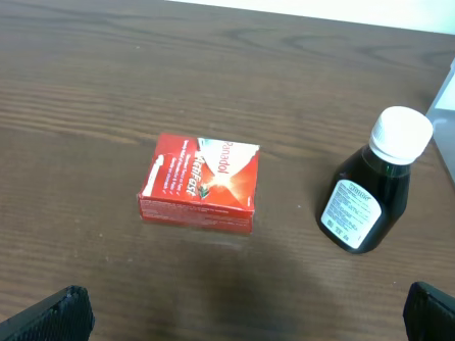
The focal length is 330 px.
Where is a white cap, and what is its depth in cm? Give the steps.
Location: (402, 133)
Edges: (387, 161), (413, 110)
Apparent size = sqrt((413 - 387)^2 + (161 - 110)^2) = 57 px
Actual size ≈ 3.3 cm
Depth = focal length * actual size / apparent size = 330 * 3.3 / 57 = 19.1 cm
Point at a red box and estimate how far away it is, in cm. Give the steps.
Location: (198, 193)
Edges: (148, 176), (255, 189)
Apparent size = sqrt((255 - 148)^2 + (189 - 176)^2) = 108 px
Actual size ≈ 8.0 cm
Depth = focal length * actual size / apparent size = 330 * 8.0 / 108 = 24.4 cm
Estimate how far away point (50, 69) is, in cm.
38.3
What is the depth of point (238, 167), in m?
0.260
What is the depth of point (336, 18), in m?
0.552
